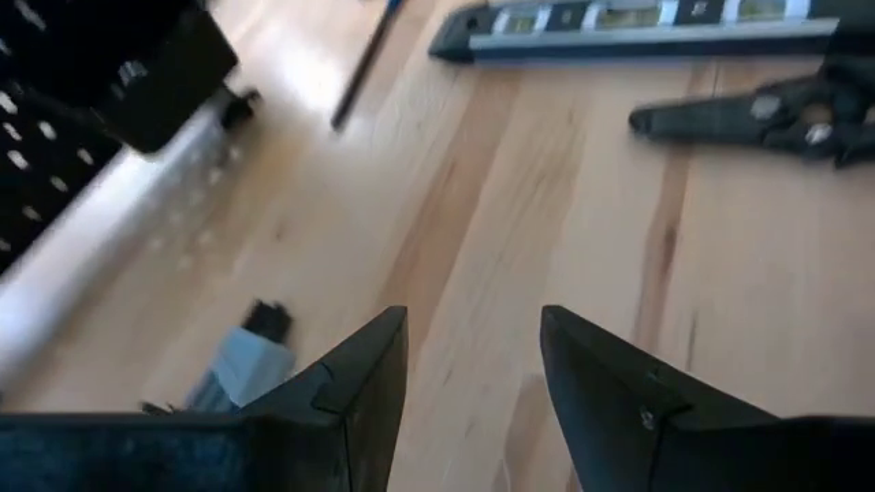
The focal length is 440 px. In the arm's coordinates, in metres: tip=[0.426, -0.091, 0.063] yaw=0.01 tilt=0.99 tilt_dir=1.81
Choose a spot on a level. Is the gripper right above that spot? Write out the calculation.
Level: pixel (548, 32)
Where the gripper would land: (528, 400)
Offset right in the image ≈ 0.037 m
Offset up in the image ≈ 0.188 m
Image right, in the arm's axes = (cos(yaw), sin(yaw)) = (cos(0.01), sin(0.01)) = (1.000, 0.010)
Image up, in the arm's axes = (-sin(yaw), cos(yaw)) = (-0.010, 1.000)
Move = offset right × image right + offset up × image up = 0.037 × (1.000, 0.010) + 0.188 × (-0.010, 1.000) = (0.035, 0.188) m
Goal = tip + move = (0.426, -0.091) + (0.035, 0.188) = (0.461, 0.097) m
Length of the move = √(0.035² + 0.188²) = 0.191 m
Lined up (within 0.02 m)? 0.191 ≥ 0.02, so no
